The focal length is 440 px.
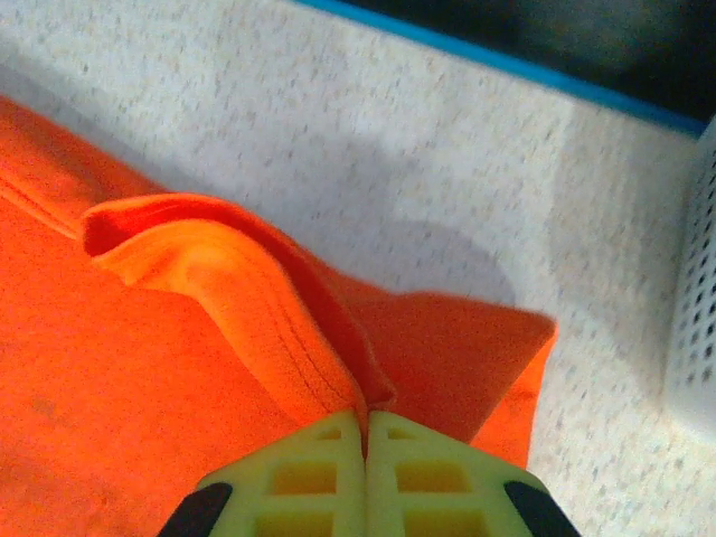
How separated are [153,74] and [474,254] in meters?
0.229

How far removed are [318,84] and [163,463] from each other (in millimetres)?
234

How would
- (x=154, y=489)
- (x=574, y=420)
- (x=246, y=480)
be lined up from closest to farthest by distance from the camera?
(x=246, y=480) < (x=154, y=489) < (x=574, y=420)

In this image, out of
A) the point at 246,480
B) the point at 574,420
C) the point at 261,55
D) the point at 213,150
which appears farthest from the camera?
the point at 261,55

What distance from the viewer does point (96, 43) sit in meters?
0.280

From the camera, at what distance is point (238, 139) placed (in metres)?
0.265

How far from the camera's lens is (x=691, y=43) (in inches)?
10.51

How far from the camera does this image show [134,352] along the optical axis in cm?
22.2

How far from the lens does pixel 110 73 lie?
0.273 meters

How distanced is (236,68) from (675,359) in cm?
30.4

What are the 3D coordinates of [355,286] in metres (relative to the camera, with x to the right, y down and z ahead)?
(-0.002, 0.008, 0.236)

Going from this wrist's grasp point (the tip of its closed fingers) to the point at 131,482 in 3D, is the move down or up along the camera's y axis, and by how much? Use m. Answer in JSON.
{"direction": "down", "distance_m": 0.063}

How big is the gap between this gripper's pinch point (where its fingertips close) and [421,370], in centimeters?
11.9

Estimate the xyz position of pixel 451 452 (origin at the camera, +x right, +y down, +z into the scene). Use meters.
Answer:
(0.015, 0.030, 0.072)

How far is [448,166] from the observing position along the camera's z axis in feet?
0.881

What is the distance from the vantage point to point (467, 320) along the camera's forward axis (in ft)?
0.752

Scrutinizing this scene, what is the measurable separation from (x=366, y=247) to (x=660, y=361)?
174 mm

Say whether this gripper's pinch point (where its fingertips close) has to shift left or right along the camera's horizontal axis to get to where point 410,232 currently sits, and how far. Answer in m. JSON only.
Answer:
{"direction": "right", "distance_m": 0.028}

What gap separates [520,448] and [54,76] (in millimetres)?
345

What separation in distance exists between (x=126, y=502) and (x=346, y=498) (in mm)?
190

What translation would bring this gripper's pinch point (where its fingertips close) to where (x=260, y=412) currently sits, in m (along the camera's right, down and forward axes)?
(-0.050, 0.034, 0.121)

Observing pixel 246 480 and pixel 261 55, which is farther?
pixel 261 55

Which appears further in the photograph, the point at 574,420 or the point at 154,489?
the point at 574,420

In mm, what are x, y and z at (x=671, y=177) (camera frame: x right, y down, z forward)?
(200, -61, 277)

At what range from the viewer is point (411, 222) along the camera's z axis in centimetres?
25.5

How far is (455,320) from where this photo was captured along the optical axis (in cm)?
22.9

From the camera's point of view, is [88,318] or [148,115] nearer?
[88,318]
